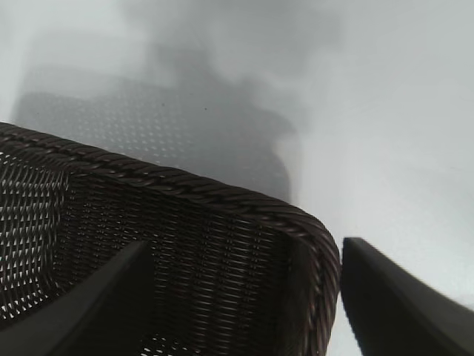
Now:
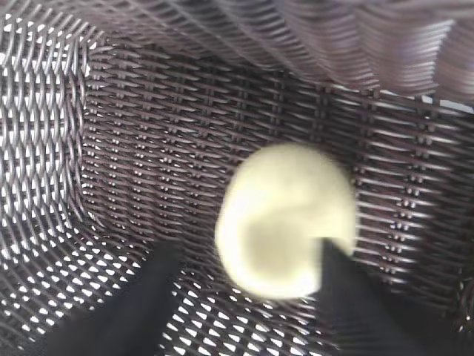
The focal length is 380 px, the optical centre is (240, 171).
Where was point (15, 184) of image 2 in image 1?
[10, 263]
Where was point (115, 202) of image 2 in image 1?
[76, 275]
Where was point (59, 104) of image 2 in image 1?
[47, 209]
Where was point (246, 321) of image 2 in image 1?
[161, 353]
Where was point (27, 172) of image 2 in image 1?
[19, 254]
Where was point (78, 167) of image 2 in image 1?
[52, 251]
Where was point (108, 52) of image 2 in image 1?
[83, 177]
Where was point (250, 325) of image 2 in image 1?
[164, 355]
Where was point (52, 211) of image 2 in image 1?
[31, 282]
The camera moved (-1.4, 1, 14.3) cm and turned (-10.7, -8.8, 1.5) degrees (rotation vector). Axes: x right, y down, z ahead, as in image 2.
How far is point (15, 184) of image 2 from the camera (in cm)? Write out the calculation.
Same point in image 1: (10, 263)
Lens distortion: small
With the camera's turn undone = (10, 263) rotated by (10.7, 8.8, -1.5) degrees = (90, 191)
Shift in x = 90 − 15 = 75 px
Pixels from centre = 90 − 240 = -150 px
Depth = (focal length × move right − pixels from centre × move ahead) ÷ shift = (380 × (-1.4) − (-150) × 14.3) ÷ 75 = (-532 − (-2145)) ÷ 75 = 1613 ÷ 75 = 21.5 cm
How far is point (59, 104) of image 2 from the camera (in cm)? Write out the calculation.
Same point in image 1: (47, 209)
Lens distortion: small
With the camera's turn undone = (47, 209) rotated by (10.7, 8.8, -1.5) degrees = (116, 142)
Shift in x = 116 − 59 = 57 px
Pixels from centre = 116 − 240 = -124 px
Depth = (focal length × move right − pixels from centre × move ahead) ÷ shift = (380 × (-1.4) − (-124) × 14.3) ÷ 57 = (-532 − (-1773.2)) ÷ 57 = 1241.2 ÷ 57 = 21.8 cm
